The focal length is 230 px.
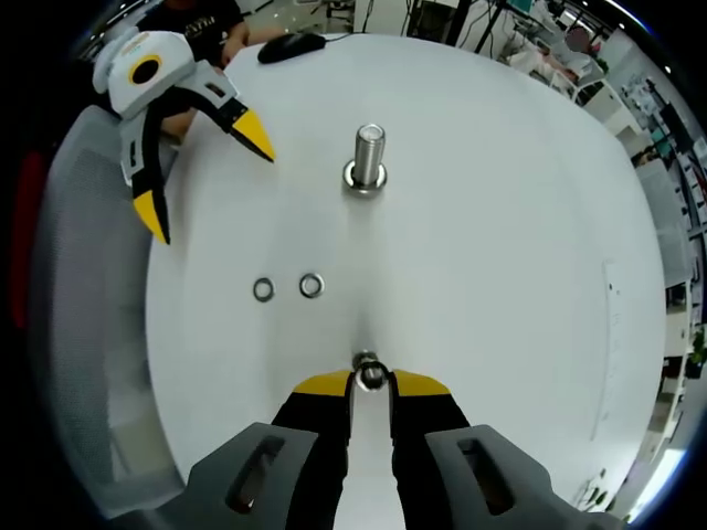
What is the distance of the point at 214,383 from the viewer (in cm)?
15.4

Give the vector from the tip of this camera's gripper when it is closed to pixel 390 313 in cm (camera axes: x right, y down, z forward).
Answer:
(1.8, -3.0, 4.9)

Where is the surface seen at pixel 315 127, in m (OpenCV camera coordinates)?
(-0.047, -0.146, 0.204)

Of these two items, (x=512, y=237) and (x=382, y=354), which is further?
(x=512, y=237)

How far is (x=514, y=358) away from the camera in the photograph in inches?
6.74

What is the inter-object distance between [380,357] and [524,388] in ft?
0.50

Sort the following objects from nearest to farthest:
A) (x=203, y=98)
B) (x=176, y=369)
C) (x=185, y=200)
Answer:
1. (x=203, y=98)
2. (x=176, y=369)
3. (x=185, y=200)

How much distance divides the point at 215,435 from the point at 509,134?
0.47 meters

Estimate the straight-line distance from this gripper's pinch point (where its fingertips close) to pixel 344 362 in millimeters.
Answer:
44

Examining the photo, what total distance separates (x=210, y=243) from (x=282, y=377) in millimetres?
130

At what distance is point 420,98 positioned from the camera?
22.3 centimetres

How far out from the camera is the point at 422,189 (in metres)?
0.20

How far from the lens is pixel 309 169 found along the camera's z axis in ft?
0.64

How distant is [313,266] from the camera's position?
0.583ft

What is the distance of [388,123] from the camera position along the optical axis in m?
0.21

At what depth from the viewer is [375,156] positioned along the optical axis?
0.14 meters

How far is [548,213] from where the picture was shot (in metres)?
0.20

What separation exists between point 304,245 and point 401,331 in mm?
101

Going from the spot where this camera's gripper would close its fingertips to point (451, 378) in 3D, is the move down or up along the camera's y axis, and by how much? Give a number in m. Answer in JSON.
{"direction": "down", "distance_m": 0.026}

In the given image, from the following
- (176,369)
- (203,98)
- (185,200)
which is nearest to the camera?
(203,98)

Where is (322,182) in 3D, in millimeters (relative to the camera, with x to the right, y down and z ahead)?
(-34, -76, 192)

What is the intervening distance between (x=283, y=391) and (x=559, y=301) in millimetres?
283

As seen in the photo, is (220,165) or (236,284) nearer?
(236,284)

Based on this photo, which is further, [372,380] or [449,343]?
[449,343]

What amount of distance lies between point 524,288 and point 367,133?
7.55 inches

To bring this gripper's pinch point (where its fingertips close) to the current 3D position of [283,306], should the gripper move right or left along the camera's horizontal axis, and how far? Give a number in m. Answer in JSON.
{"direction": "left", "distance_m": 0.063}

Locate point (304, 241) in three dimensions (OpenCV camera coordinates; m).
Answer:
(-0.045, -0.023, 0.181)
